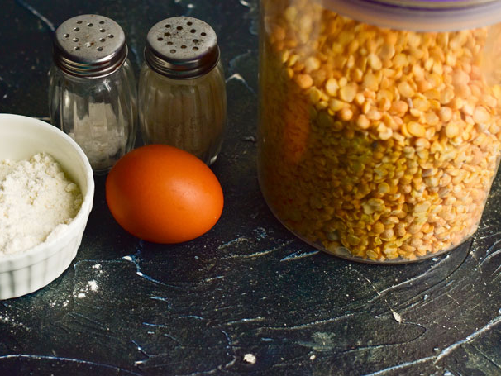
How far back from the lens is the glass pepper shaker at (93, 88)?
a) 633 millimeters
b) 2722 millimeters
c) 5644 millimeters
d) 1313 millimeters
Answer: a
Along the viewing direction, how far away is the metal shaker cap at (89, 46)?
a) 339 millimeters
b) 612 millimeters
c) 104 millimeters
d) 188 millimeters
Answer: b
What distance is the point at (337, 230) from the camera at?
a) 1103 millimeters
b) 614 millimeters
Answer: b
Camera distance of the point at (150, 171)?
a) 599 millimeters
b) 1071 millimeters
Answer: a
